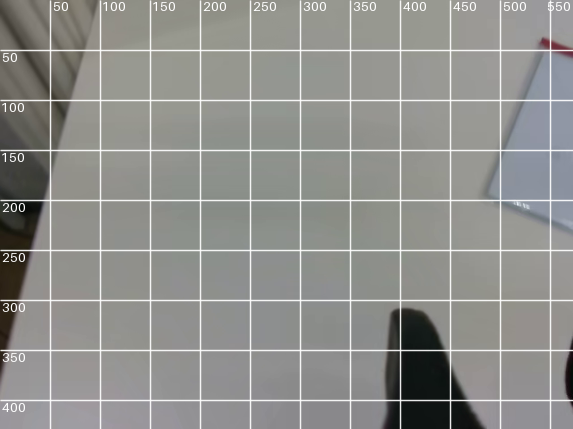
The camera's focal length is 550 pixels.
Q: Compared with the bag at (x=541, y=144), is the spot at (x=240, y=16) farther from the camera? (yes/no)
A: yes
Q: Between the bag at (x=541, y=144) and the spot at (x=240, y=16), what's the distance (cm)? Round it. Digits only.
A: 39
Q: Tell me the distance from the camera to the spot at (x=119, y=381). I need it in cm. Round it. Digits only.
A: 52
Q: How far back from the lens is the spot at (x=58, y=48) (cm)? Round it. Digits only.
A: 71
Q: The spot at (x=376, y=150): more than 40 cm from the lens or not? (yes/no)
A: yes
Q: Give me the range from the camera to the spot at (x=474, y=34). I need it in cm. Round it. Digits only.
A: 66
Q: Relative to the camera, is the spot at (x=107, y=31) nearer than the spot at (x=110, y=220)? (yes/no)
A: no
